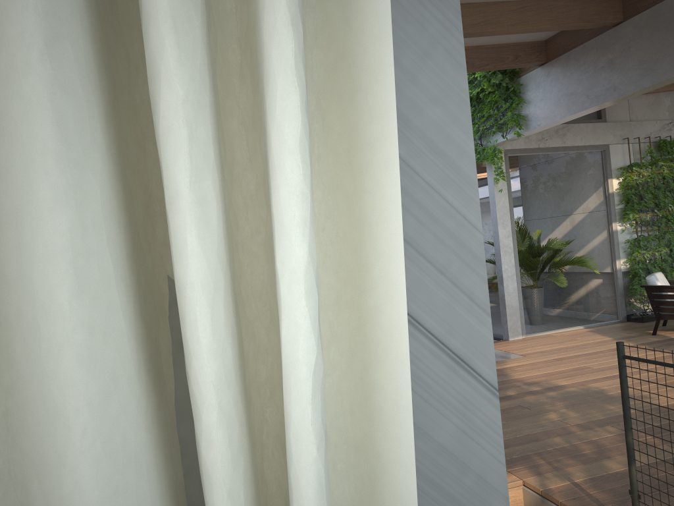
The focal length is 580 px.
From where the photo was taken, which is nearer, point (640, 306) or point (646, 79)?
point (646, 79)

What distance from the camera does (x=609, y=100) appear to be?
233 inches

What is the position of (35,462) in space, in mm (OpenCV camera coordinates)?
(-270, 187, 521)

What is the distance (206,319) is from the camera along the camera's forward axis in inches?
21.0

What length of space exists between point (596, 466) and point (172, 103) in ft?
12.4

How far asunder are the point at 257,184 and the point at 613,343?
751 centimetres

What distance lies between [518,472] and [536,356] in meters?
3.54

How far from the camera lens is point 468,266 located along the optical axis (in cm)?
79

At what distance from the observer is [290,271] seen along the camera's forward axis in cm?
55

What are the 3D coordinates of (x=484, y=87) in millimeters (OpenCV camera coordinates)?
(1847, -2061, 7298)

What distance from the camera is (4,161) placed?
501 mm

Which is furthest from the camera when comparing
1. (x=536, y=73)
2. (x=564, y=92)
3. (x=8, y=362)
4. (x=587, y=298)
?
(x=587, y=298)

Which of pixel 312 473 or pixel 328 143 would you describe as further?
pixel 328 143

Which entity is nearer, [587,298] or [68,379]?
[68,379]

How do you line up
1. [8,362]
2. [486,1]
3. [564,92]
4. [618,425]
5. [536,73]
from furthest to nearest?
[536,73], [564,92], [486,1], [618,425], [8,362]

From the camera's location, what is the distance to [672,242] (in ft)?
28.8

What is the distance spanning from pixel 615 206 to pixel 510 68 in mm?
3199

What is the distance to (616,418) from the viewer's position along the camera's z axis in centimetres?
440

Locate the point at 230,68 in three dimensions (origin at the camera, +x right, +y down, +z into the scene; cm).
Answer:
(-12, -20, 64)

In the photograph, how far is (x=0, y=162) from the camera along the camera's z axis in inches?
19.9

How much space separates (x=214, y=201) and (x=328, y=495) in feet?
0.99

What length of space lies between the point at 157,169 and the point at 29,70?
20cm

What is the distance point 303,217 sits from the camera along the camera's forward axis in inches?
21.5
